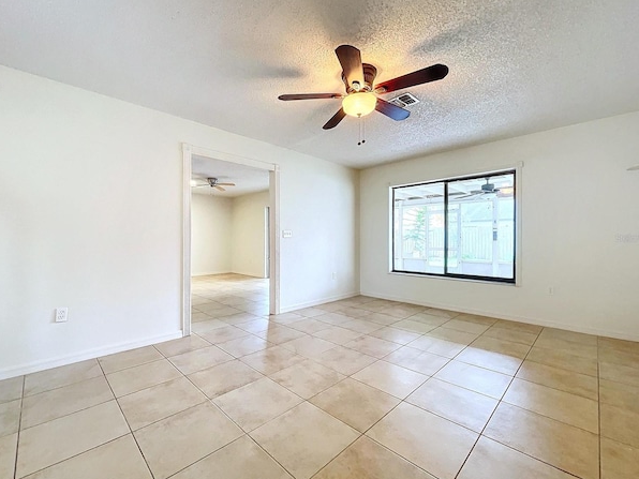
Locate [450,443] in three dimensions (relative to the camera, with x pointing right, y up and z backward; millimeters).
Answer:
(736, -1144, -1590)

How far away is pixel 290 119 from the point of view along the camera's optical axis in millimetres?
3234

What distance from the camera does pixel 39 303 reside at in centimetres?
236

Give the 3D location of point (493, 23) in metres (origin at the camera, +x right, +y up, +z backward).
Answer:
(1.11, 1.39, -1.80)

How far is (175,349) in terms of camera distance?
9.32 feet

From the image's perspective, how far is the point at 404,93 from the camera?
2603 mm

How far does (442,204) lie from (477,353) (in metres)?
2.83

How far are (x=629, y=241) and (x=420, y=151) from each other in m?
2.66

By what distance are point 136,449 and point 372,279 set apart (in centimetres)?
453

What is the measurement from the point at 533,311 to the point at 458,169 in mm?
2229

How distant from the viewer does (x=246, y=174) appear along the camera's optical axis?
238 inches

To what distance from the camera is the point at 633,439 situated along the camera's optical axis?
1.62m

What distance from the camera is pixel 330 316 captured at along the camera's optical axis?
4.08 m

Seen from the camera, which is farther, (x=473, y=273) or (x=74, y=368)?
(x=473, y=273)

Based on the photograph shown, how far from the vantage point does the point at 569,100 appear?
9.29 feet

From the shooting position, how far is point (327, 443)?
5.14ft

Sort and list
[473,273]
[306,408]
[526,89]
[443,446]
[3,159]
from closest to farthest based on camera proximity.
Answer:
[443,446] < [306,408] < [3,159] < [526,89] < [473,273]

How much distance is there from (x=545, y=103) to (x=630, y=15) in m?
1.20

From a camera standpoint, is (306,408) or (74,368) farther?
(74,368)

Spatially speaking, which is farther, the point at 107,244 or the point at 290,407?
the point at 107,244

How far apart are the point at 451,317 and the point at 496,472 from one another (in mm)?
2872

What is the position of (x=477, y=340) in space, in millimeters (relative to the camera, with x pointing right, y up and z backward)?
(1772, -1130, -3178)

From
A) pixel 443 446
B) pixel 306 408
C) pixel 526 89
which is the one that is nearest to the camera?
pixel 443 446
